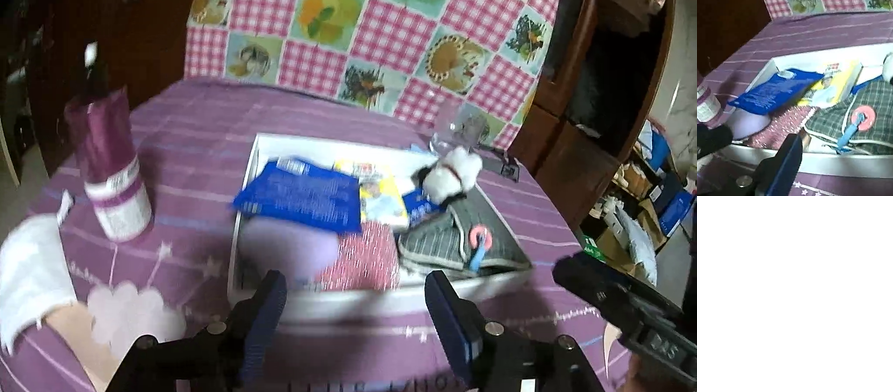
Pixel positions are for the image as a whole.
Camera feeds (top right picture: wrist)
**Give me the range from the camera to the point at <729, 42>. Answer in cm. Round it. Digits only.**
105

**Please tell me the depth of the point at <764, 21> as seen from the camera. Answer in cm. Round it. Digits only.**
79

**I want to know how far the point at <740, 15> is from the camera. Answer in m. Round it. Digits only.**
0.86

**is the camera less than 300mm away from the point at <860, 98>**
yes

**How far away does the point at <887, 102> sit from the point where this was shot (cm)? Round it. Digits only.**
20

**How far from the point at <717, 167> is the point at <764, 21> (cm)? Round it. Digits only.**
61

